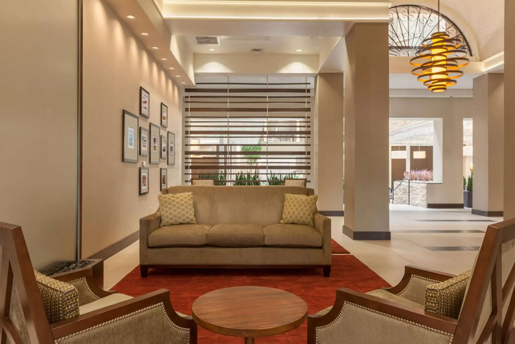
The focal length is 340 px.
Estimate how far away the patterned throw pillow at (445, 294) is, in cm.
128.1
